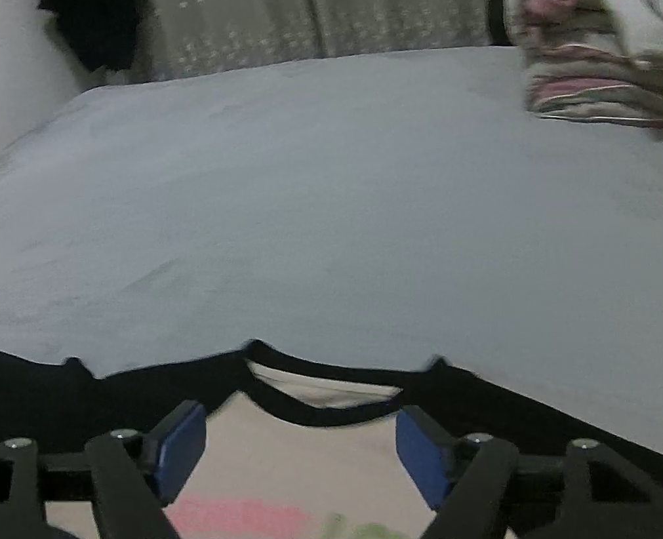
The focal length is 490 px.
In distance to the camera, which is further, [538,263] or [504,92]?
[504,92]

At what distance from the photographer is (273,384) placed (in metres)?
0.356

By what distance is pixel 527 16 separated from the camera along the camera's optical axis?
2.323 feet

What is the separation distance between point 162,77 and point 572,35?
221.3 cm

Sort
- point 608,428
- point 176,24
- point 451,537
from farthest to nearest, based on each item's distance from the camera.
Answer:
point 176,24 → point 608,428 → point 451,537

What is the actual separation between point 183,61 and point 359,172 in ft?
6.857

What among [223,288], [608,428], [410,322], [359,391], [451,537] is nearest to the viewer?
[451,537]

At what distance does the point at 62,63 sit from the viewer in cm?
210.3

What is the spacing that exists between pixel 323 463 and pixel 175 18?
2.487 m

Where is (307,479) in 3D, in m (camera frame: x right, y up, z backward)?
(-0.014, -0.131, -0.287)

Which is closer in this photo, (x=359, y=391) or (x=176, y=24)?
(x=359, y=391)

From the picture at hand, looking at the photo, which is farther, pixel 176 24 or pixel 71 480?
pixel 176 24

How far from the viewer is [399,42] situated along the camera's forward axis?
2.106 m

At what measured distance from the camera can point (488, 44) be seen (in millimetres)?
1990

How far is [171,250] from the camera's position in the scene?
0.553 metres

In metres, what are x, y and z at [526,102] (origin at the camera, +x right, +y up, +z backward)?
(0.348, 0.298, -0.788)

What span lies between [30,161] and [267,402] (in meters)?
1.079

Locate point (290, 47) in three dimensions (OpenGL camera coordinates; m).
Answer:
(-0.185, 1.090, -2.224)

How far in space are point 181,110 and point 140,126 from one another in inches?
4.43

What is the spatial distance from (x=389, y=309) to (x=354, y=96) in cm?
67.1

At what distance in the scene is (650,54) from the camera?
0.546m

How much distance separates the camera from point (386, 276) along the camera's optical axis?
0.452m

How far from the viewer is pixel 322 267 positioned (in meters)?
0.479
